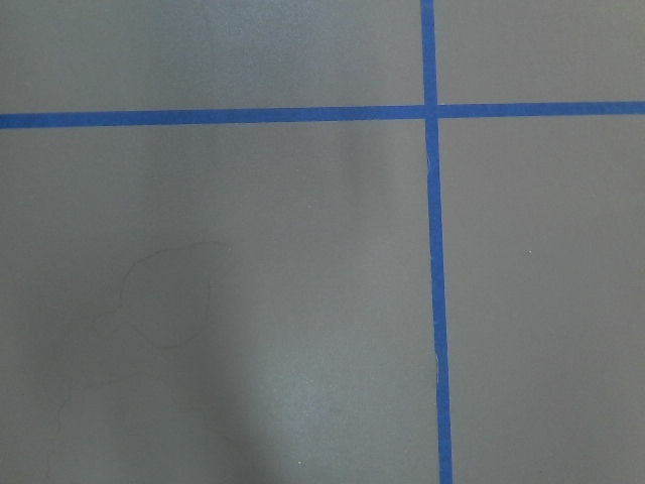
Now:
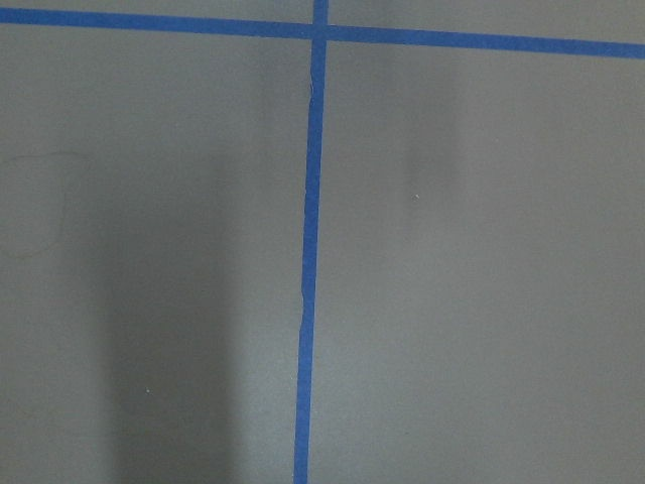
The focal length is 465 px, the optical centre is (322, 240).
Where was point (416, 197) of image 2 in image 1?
[529, 252]
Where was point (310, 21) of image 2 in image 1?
[422, 102]
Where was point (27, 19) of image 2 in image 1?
[162, 120]
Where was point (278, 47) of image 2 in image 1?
[396, 128]
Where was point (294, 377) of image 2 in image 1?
[434, 433]
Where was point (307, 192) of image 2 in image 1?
[432, 258]
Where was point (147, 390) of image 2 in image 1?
[299, 462]
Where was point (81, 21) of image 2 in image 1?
[213, 118]
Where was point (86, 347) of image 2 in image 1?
[237, 427]
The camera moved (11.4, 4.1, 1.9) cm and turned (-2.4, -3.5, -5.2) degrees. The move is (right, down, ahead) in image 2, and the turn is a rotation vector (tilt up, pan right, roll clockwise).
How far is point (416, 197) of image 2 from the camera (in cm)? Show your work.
Same point in image 1: (529, 252)
Lens distortion: small
With the camera's turn undone = (529, 252) rotated by (2.4, 3.5, 5.2) degrees = (563, 253)
Parallax in x = 563 - 416 = 147 px
Pixels from centre = 563 - 322 = 241 px
Depth = (focal length × move right - pixels from centre × move ahead) / parallax = (465 × 11.4 - 241 × 1.9) / 147 = (5301 - 457.9) / 147 = 4843.1 / 147 = 32.9 cm
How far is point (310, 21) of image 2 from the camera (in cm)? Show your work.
Same point in image 1: (422, 102)
Lens distortion: small
With the camera's turn undone = (422, 102) rotated by (2.4, 3.5, 5.2) degrees = (467, 89)
Parallax in x = 467 - 310 = 157 px
Pixels from centre = 467 - 322 = 145 px
Depth = (focal length × move right - pixels from centre × move ahead) / parallax = (465 × 11.4 - 145 × 1.9) / 157 = (5301 - 275.5) / 157 = 5025.5 / 157 = 32.0 cm
